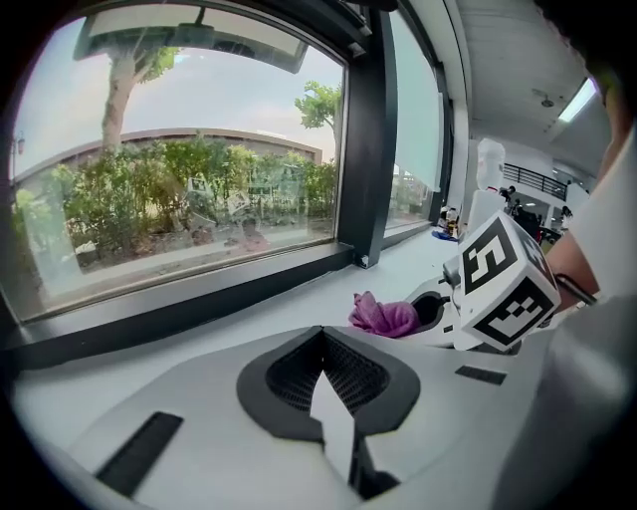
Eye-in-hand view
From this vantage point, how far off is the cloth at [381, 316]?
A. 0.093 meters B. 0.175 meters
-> B
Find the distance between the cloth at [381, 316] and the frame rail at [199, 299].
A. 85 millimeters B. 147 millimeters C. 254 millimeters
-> C
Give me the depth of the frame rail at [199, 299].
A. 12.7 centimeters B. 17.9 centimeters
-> B
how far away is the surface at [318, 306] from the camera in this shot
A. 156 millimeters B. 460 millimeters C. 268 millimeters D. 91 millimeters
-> C
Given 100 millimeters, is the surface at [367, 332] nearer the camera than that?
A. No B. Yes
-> A
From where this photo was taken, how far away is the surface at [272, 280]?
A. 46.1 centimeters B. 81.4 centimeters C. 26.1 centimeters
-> C
